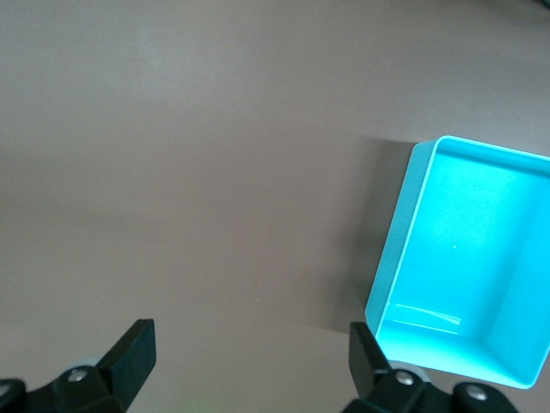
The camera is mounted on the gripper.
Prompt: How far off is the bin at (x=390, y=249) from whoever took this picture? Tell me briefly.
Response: 51.0cm.

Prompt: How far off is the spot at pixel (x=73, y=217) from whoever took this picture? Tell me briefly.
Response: 55.9cm.

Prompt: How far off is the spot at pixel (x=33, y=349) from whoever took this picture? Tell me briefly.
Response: 61.4cm.

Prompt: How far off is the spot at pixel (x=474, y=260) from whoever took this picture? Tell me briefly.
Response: 54.6cm.

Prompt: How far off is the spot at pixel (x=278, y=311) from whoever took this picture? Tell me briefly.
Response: 57.9cm.

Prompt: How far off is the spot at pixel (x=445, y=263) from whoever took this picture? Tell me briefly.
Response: 54.9cm.

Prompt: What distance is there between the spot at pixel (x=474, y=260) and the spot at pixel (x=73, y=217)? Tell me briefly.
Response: I get 67.6cm.

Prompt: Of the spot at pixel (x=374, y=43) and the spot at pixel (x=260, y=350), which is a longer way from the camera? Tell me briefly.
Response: the spot at pixel (x=260, y=350)

